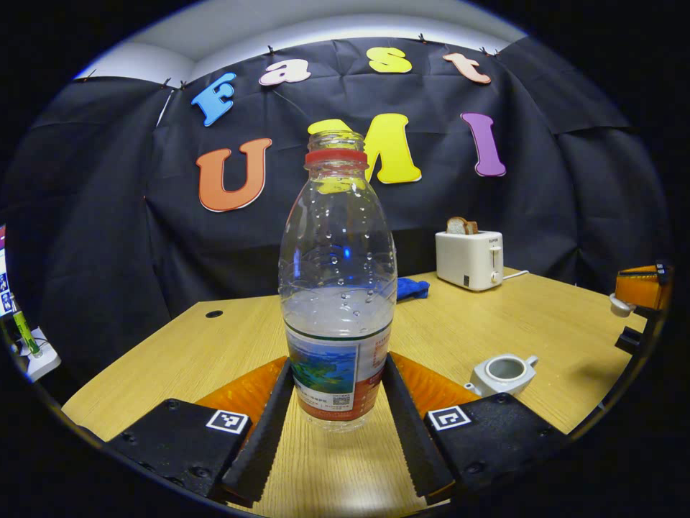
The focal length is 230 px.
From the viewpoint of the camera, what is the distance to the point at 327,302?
0.299 feet

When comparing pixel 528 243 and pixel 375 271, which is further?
pixel 528 243

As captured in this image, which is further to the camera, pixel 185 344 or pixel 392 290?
pixel 185 344

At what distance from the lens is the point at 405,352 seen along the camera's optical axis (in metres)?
0.301

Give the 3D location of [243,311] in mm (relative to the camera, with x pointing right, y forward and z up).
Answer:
(-260, 533, -150)

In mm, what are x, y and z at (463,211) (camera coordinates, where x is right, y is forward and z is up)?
(392, 678, 179)

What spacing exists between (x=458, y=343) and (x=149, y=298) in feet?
3.033

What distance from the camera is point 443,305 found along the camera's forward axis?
0.443 m

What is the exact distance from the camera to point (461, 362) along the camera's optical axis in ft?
0.819

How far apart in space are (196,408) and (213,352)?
0.344 m

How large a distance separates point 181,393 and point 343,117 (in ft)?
2.860

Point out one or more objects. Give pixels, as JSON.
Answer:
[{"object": "clear water bottle", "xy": [337, 288]}, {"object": "small white lid", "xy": [620, 306]}]

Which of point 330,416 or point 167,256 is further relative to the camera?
point 167,256

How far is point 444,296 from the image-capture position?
1.599 feet

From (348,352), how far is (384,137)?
72.0 cm

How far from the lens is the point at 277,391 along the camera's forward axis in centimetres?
9.3

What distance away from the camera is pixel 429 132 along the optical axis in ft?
2.038

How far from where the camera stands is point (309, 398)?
0.107 meters
